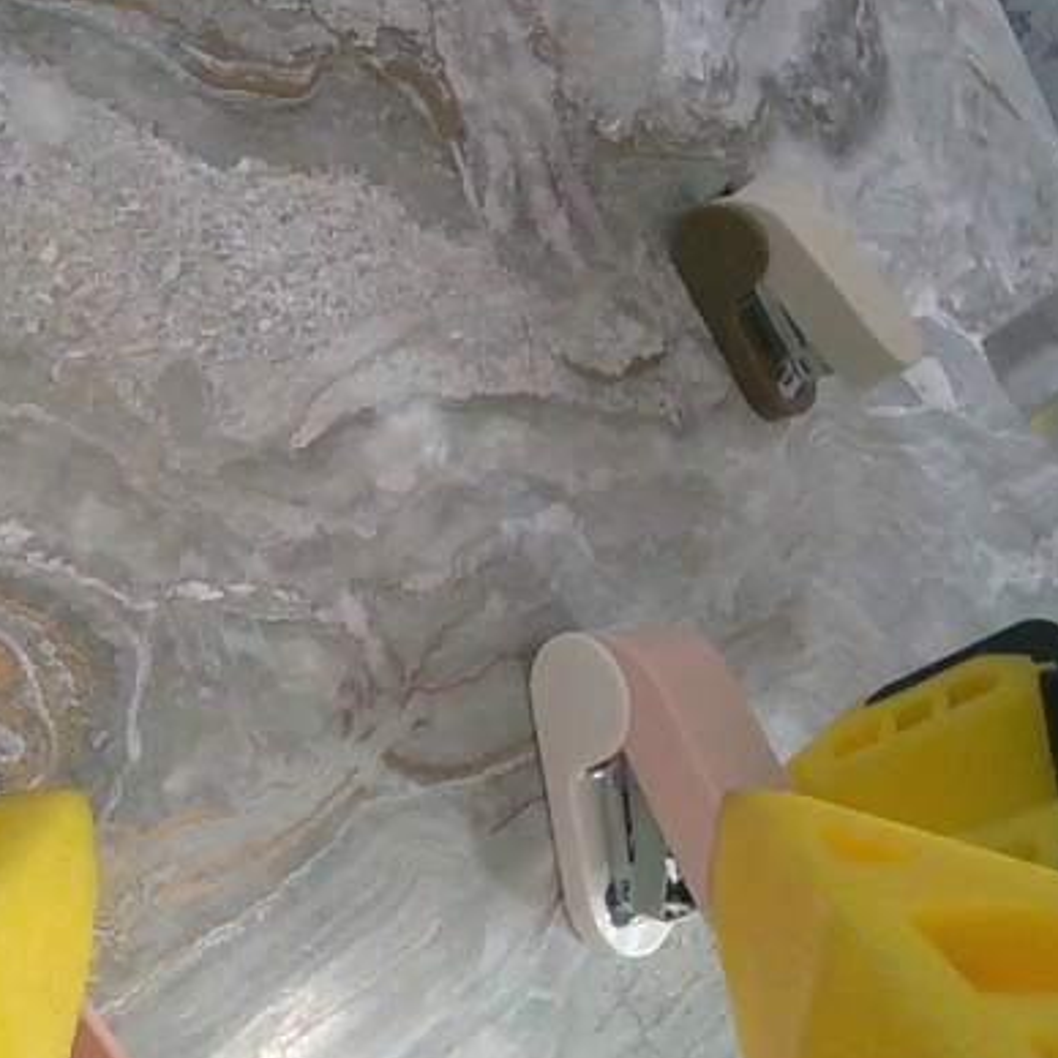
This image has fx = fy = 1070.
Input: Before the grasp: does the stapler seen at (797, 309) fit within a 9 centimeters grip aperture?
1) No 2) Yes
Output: 2
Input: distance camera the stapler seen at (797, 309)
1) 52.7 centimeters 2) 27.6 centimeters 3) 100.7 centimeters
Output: 2
